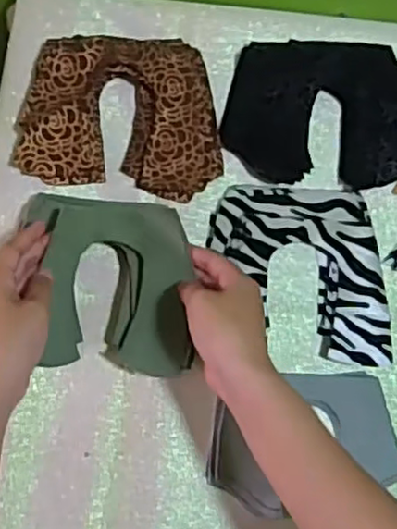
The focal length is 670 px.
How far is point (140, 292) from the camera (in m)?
0.528
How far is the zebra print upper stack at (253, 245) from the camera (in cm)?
58.0
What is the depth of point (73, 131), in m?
0.583
